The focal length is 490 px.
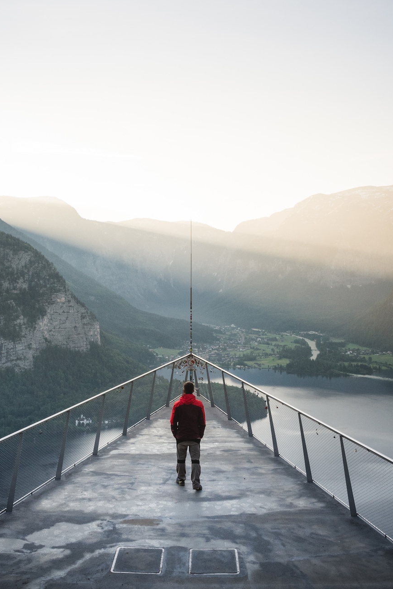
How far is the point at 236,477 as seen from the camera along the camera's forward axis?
26.0ft

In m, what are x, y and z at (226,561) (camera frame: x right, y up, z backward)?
(0.32, -2.87, -5.04)

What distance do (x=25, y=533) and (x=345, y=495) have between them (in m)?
36.2

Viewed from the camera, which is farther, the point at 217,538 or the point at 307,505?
the point at 307,505

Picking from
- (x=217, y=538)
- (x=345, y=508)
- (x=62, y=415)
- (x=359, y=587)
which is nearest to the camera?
(x=359, y=587)

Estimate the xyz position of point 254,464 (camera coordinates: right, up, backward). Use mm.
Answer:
(1044, -3138, -8641)

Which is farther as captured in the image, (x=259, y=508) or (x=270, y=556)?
(x=259, y=508)

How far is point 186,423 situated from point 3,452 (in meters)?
4.10

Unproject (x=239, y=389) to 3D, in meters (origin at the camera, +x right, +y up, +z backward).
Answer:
(1.41, -3.24, -15.91)

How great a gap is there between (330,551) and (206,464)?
3686 millimetres

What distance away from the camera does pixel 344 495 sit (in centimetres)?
3473

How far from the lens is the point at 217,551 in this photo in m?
5.26

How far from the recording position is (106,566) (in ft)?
16.0

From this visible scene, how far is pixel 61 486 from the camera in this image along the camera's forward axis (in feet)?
24.5

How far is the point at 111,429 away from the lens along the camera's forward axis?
1310cm

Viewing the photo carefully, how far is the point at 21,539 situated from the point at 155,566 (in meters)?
1.73

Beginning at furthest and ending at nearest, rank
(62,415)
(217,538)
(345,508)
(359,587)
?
(62,415)
(345,508)
(217,538)
(359,587)

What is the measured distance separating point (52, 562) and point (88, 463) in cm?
384

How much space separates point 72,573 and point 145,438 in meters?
6.08

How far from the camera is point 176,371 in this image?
16.7m

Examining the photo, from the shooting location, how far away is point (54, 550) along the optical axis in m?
5.25

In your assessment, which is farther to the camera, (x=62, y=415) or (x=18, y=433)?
(x=62, y=415)

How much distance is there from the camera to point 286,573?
4.76 m
